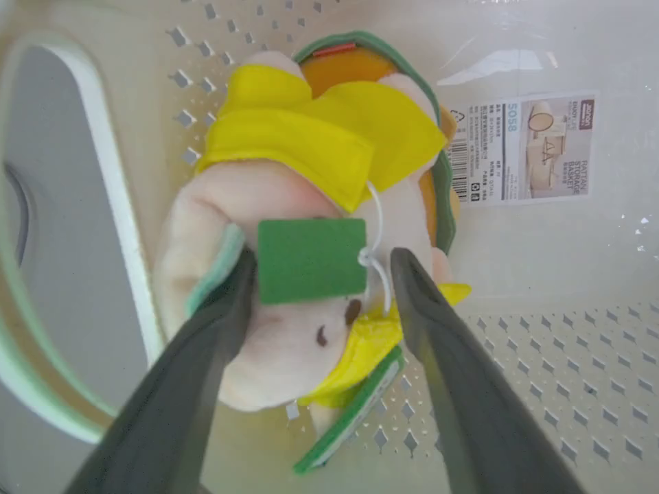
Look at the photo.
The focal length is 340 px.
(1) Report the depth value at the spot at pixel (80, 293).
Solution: I'd say 30.0 centimetres.
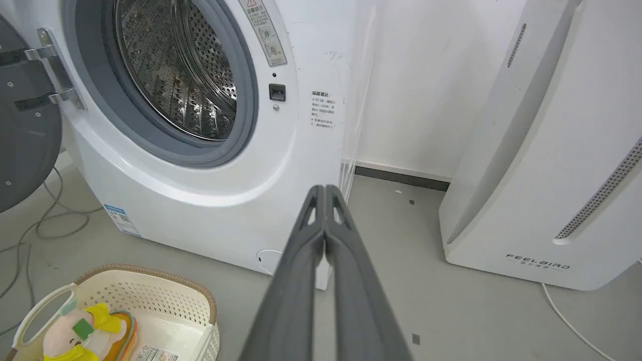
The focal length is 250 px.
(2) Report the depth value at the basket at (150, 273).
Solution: I'd say 47.5 centimetres.
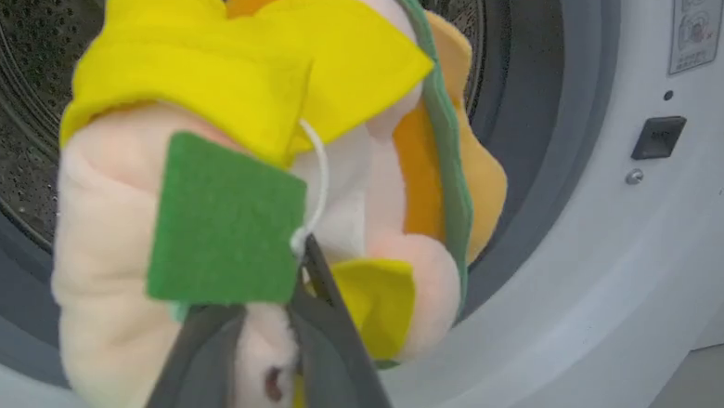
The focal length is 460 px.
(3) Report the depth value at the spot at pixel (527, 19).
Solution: I'd say 22.8 centimetres.
